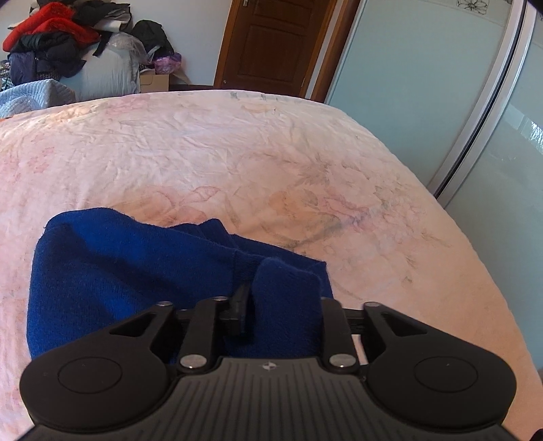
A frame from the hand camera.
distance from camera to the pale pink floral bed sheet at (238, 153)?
about 340 mm
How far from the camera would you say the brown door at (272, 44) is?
about 1811 mm
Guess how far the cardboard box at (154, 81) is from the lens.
about 1452 mm
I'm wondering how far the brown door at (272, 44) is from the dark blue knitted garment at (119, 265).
about 2314 mm
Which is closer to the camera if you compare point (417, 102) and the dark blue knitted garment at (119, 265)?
the dark blue knitted garment at (119, 265)
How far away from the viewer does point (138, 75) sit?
about 1336 mm
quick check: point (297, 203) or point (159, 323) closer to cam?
point (159, 323)
